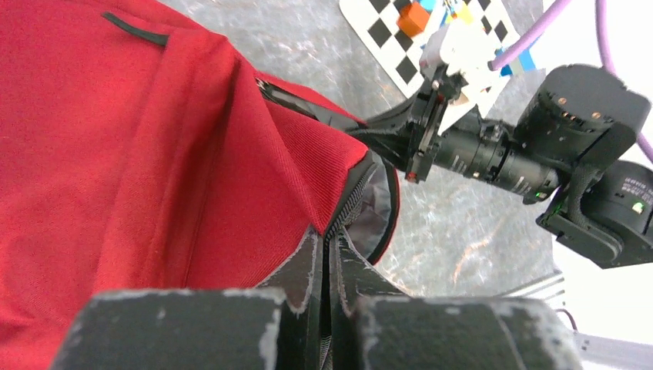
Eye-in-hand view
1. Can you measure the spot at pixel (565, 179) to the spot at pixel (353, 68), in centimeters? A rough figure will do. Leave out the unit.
33
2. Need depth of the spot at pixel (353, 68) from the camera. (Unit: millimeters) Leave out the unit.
499
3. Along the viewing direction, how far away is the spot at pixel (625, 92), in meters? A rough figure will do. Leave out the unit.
0.22
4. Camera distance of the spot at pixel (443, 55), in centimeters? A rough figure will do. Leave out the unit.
22
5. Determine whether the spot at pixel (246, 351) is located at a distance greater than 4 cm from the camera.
No
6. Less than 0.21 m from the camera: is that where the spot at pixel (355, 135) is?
No
